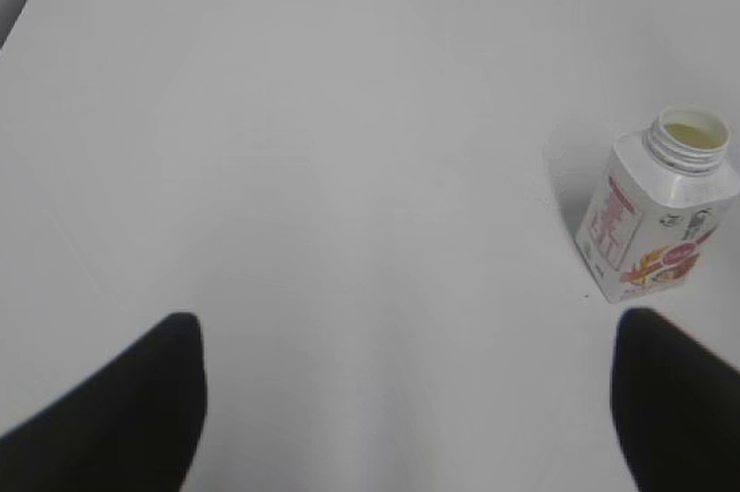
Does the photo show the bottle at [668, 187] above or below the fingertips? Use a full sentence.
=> The bottle at [668, 187] appears above the fingertips in the photo.
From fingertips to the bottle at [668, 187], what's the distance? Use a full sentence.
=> The distance separating the bottle at [668, 187] from the fingertips is 253 mm.
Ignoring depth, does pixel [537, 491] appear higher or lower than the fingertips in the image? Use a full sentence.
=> Pixel [537, 491] is lower in the image.
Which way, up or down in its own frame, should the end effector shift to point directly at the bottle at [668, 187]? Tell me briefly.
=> Move down.
